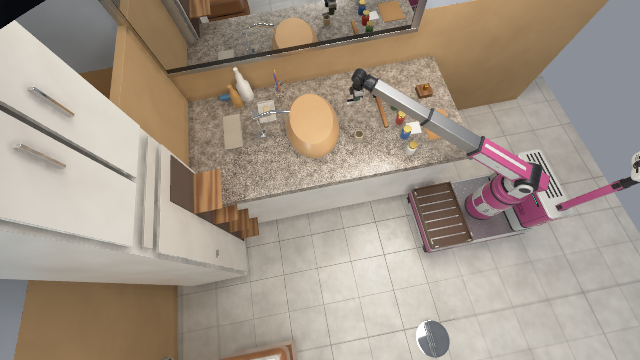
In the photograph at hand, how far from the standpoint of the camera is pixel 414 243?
2.516 m

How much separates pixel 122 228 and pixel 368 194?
72.30 inches

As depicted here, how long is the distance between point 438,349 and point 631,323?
1.525m

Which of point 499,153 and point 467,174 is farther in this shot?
point 467,174

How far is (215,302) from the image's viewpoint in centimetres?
242.2

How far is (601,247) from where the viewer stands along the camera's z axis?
242.3 centimetres

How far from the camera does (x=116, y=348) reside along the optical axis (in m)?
1.695

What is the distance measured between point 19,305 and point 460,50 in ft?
9.811

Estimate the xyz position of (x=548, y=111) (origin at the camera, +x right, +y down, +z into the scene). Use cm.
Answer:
(237.6, -71.2, 293.4)

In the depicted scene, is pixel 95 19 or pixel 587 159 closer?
pixel 95 19

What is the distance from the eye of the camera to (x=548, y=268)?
2384 millimetres

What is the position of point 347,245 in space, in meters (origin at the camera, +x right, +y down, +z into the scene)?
(0.248, 0.590, 2.540)

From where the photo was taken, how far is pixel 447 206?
2354 millimetres

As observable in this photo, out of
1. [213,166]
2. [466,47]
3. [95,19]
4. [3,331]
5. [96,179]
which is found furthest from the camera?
[466,47]

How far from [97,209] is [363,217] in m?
2.060

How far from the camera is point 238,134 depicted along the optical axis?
1975 mm

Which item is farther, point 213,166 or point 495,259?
point 495,259

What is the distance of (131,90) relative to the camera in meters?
1.428

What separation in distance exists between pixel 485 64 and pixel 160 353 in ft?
11.269

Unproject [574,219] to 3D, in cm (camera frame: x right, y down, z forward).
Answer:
(227.3, 35.3, 252.0)

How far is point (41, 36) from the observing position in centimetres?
148.1

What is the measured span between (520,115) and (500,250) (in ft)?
4.801

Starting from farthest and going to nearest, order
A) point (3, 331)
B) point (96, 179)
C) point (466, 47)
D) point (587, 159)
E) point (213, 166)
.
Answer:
point (587, 159) → point (466, 47) → point (213, 166) → point (3, 331) → point (96, 179)
